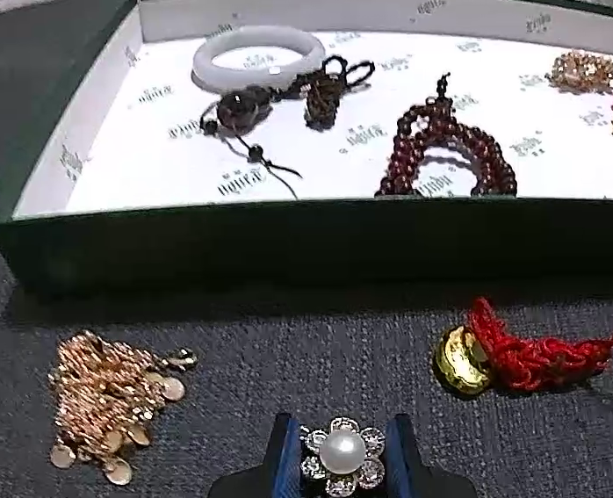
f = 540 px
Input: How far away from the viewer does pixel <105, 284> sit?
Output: 6.2 inches
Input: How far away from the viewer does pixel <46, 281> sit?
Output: 6.1 inches
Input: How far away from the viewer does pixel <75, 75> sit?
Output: 8.5 inches
